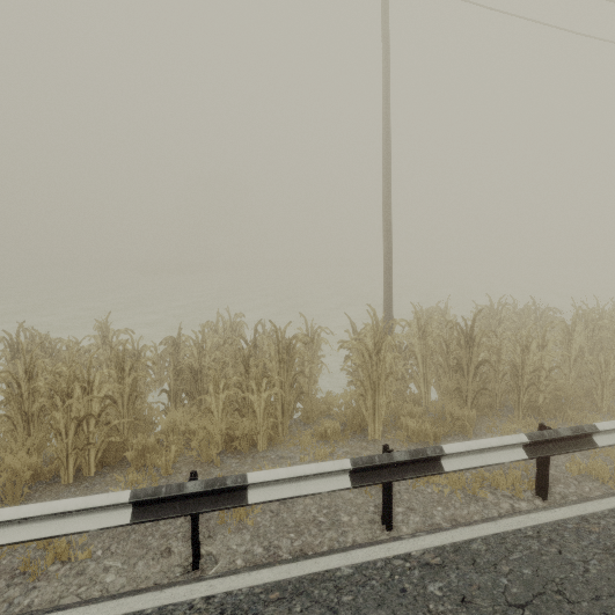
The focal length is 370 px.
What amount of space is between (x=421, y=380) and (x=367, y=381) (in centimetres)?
197

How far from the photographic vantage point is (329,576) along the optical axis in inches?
137

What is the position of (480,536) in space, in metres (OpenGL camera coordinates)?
(1.75, -2.31, -3.89)

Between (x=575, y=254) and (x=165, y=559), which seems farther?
(x=575, y=254)

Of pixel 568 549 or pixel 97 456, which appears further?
pixel 97 456

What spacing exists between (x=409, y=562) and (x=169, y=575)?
88.2 inches

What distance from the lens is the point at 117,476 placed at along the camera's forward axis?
5.18 metres

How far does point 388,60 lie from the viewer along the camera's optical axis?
998 cm

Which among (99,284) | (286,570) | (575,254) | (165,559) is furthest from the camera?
(575,254)

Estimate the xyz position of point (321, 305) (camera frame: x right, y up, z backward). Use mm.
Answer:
(966, 217, -25219)

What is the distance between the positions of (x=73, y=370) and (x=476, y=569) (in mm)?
5179

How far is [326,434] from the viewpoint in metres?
6.16

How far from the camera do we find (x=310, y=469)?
3636 millimetres

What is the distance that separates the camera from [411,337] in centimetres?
736

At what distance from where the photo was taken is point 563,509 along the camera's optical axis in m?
4.27

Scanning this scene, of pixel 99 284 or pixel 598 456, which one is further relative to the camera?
pixel 99 284

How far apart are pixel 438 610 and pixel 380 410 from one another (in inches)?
121

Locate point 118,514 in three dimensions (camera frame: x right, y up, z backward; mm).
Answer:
(-1610, -1760, -3335)

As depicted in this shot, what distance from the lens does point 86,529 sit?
3.23m

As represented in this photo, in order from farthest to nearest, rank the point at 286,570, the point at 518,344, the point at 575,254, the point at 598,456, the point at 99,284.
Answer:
the point at 575,254, the point at 99,284, the point at 518,344, the point at 598,456, the point at 286,570
